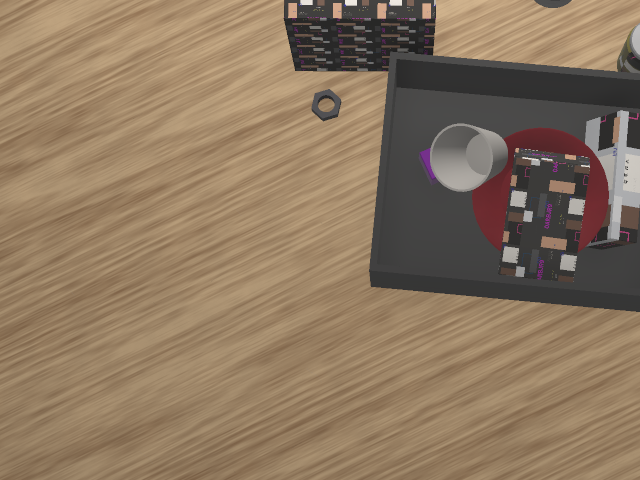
Question: what depth is the box near (621, 175) at
Answer in m. Number only.
Answer: 2.63

Question: Straight-line distance, the box near (621, 175) to the nut near (322, 96)? Answer in m. Number only.
Answer: 0.44

Question: Estimate the real-world distance between point (625, 217) and point (434, 131). Answer in m. Number only.
Answer: 0.31

Question: Kindly provide the distance between point (184, 382) and point (544, 188). Answer in m. Number only.
Answer: 0.58

